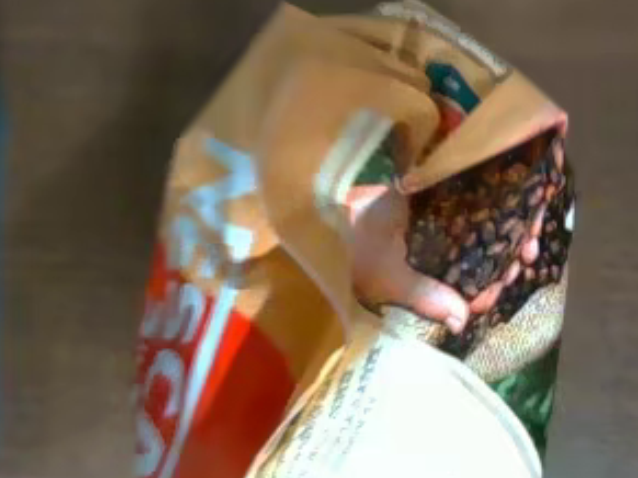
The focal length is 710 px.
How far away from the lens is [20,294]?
0.305 meters

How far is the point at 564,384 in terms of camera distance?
0.285 m

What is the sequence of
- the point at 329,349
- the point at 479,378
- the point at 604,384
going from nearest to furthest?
the point at 329,349
the point at 479,378
the point at 604,384

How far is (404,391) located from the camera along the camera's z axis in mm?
166

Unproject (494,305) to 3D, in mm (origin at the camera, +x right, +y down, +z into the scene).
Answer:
(44, 17, 179)

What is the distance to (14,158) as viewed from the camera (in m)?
0.310

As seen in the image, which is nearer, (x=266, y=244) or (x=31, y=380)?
(x=266, y=244)

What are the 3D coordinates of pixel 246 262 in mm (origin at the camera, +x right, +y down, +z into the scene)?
(-17, 6, 170)

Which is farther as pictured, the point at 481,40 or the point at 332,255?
the point at 481,40

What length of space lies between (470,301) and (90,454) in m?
0.201

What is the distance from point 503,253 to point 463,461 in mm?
59

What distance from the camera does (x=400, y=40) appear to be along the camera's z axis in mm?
174

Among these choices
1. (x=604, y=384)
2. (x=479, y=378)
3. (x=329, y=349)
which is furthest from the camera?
(x=604, y=384)

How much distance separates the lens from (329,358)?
16.1 cm

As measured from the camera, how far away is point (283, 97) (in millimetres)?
166

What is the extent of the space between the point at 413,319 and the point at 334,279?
0.80 inches

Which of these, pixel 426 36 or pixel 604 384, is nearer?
pixel 426 36

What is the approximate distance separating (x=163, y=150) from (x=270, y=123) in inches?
5.88

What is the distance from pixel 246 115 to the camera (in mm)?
174

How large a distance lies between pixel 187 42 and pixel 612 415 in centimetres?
23.5

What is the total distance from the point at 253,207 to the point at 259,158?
0.038ft

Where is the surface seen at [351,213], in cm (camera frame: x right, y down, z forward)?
(0.8, -0.6, 16.7)

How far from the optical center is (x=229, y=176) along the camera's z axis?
6.91 inches
